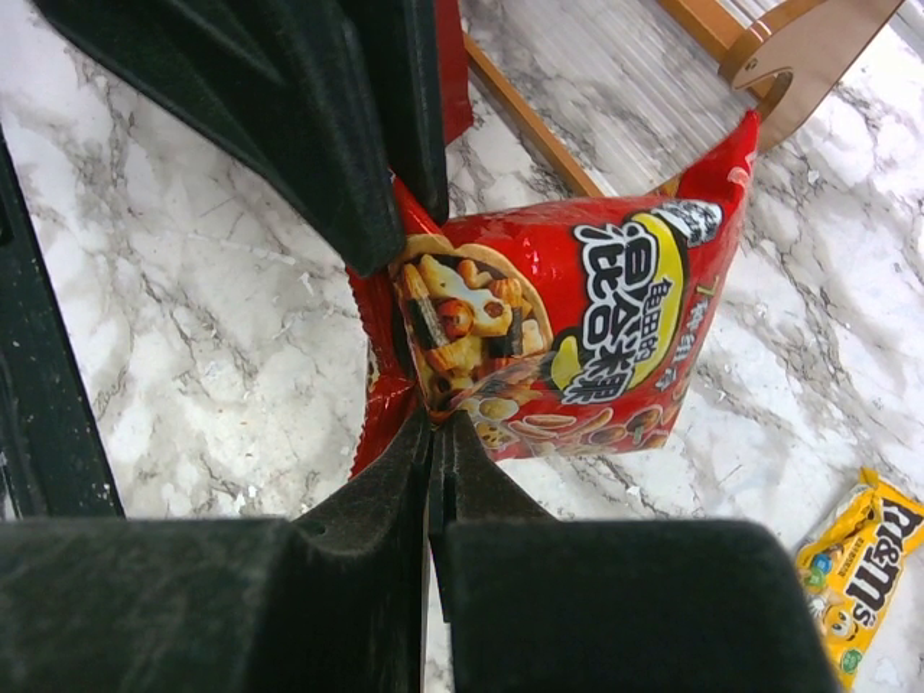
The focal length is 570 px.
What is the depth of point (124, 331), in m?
0.417
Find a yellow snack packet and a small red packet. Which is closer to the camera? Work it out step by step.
Yellow snack packet: pixel (852, 559), depth ≈ 33.4 cm
Small red packet: pixel (556, 321), depth ≈ 11.7 cm
Comparison: 11.7 < 33.4
Answer: small red packet
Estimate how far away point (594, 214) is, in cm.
12.2
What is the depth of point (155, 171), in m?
0.456
